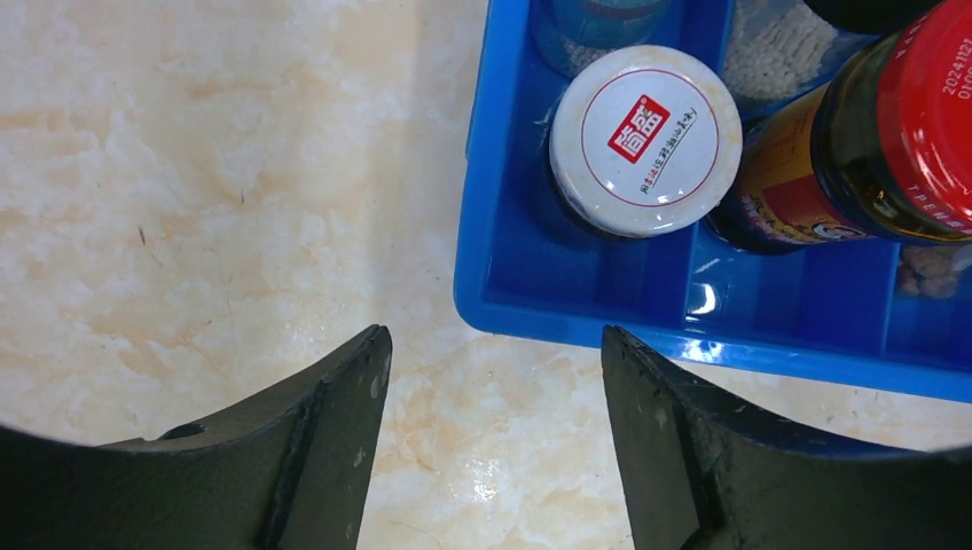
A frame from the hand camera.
> Is the separation between the red-capped jar and the tool tip below 20 cm? Answer yes or no.
yes
> How far do the arm's fingertips sit from the tray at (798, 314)? Use a full sentence.
Right now, the tray is 19.0 cm from the gripper tips.
